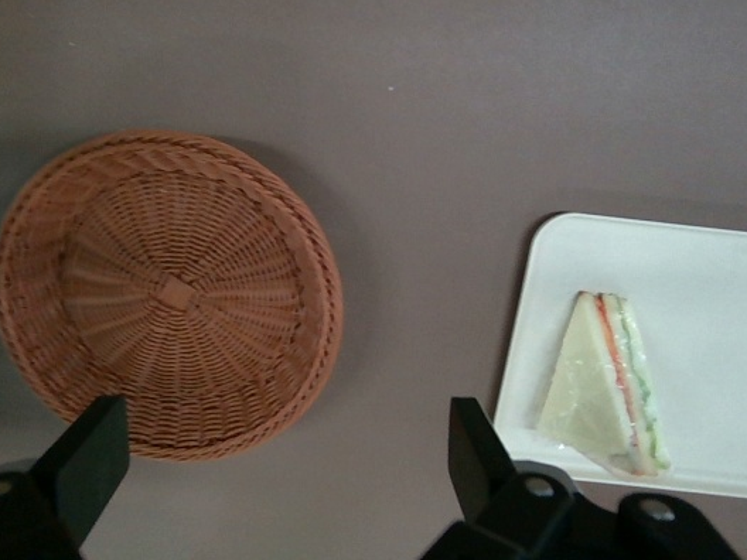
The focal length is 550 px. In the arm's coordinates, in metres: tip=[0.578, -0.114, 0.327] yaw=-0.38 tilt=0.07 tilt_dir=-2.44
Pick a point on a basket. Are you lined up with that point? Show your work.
Basket: at (169, 292)
Where the gripper would land: (329, 203)
Offset right in the image ≈ -0.142 m
Offset up in the image ≈ -0.077 m
Image right, in the arm's axes = (cos(yaw), sin(yaw)) = (cos(-0.38), sin(-0.38)) = (0.929, -0.371)
Image up, in the arm's axes = (-sin(yaw), cos(yaw)) = (0.371, 0.929)
Move = offset right · image right + offset up · image up = -0.142 · (0.929, -0.371) + (-0.077) · (0.371, 0.929) = (-0.160, -0.019) m
Target = tip + move = (0.578, -0.114) + (-0.160, -0.019) = (0.418, -0.133) m
Length of the move = √((-0.160)² + (-0.019)²) = 0.161 m
Lined up (within 0.02 m)? 0.161 ≥ 0.02, so no
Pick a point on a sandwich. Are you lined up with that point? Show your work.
Sandwich: at (604, 385)
Where the gripper would land: (329, 203)
Offset right in the image ≈ 0.238 m
Offset up in the image ≈ -0.153 m
Image right, in the arm's axes = (cos(yaw), sin(yaw)) = (cos(-0.38), sin(-0.38)) = (0.929, -0.371)
Image up, in the arm's axes = (-sin(yaw), cos(yaw)) = (0.371, 0.929)
Move = offset right · image right + offset up · image up = 0.238 · (0.929, -0.371) + (-0.153) · (0.371, 0.929) = (0.164, -0.230) m
Target = tip + move = (0.578, -0.114) + (0.164, -0.230) = (0.742, -0.344) m
Length of the move = √(0.164² + (-0.230)²) = 0.282 m
Lined up (within 0.02 m)? 0.282 ≥ 0.02, so no
